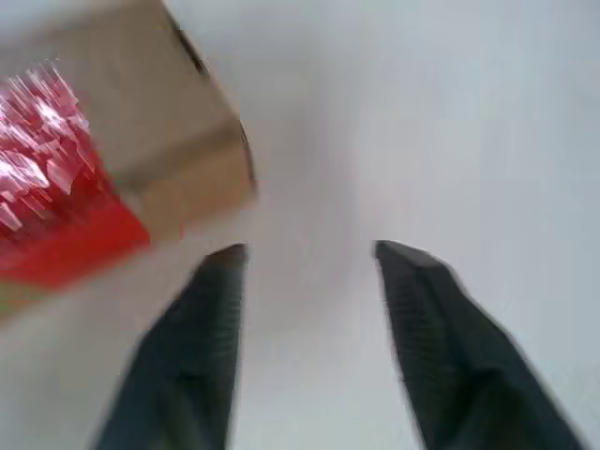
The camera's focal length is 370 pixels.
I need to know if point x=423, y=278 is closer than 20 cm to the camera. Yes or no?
Yes

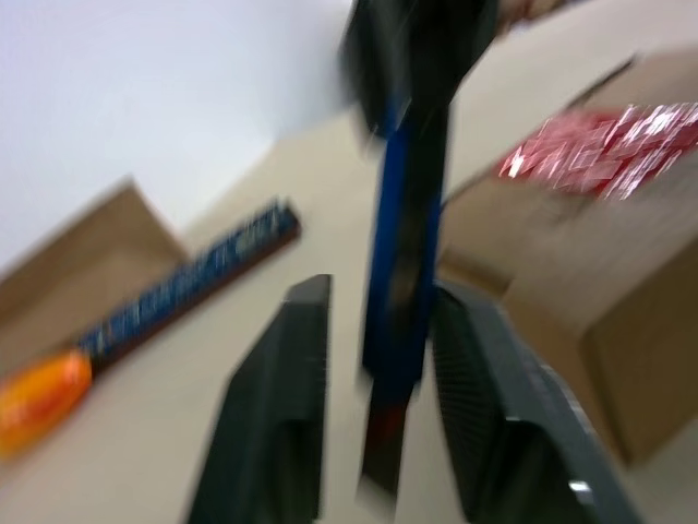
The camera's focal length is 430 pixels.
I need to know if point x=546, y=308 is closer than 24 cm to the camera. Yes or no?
Yes

